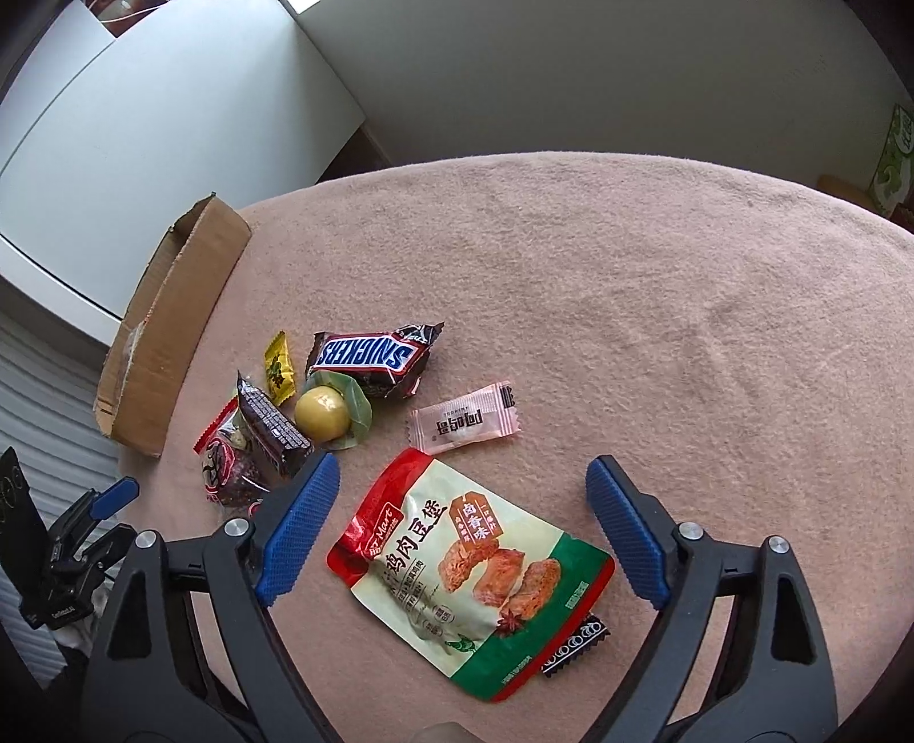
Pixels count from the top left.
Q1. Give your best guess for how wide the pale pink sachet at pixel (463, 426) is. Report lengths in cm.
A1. 1.9 centimetres

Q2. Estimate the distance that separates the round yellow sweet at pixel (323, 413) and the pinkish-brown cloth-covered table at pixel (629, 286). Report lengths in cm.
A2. About 14.7 centimetres, straight-line.

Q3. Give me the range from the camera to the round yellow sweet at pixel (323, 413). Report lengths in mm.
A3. It's about 152 millimetres away.

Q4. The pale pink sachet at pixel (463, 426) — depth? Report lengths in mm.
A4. 138 millimetres, roughly.

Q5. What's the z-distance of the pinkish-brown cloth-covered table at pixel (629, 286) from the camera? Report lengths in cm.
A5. Roughly 13.8 centimetres from the viewpoint.

